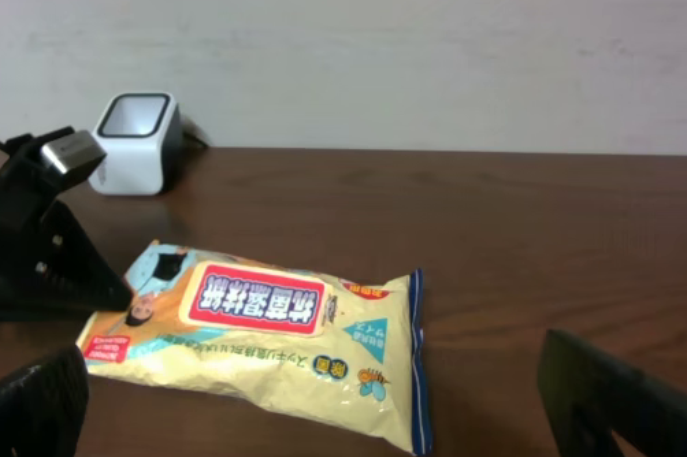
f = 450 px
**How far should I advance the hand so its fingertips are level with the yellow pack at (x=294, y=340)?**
13.1 centimetres

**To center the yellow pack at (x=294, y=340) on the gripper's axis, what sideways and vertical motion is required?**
Left: 0.4 centimetres, down: 10.0 centimetres

